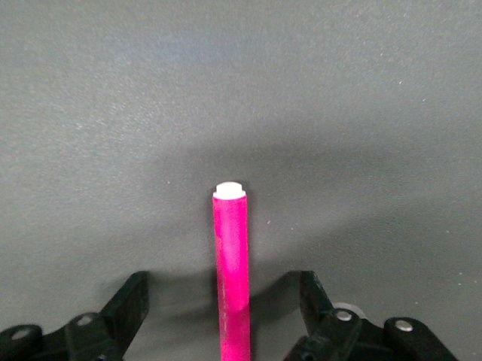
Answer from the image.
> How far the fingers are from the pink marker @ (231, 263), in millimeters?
The gap is 35 mm.
